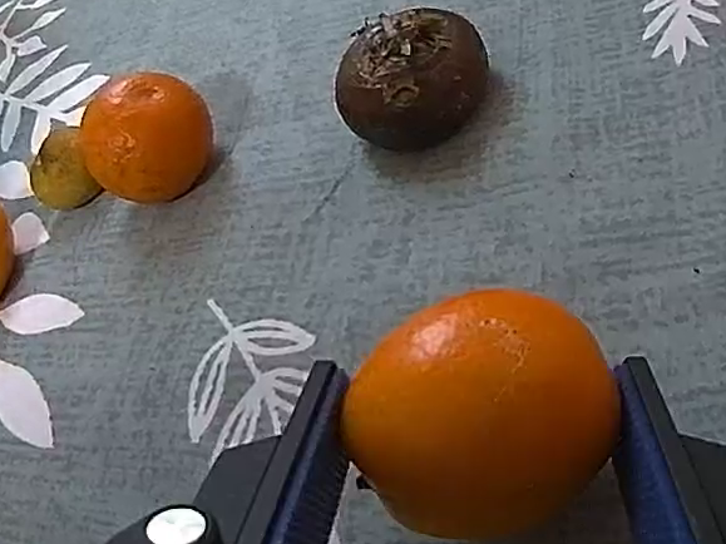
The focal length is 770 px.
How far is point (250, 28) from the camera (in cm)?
26.6
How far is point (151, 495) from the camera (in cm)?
15.0
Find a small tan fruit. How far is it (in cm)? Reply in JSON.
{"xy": [58, 173], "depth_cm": 22.1}
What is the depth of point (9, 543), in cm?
15.0
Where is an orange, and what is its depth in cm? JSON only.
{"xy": [483, 410], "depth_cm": 10.0}
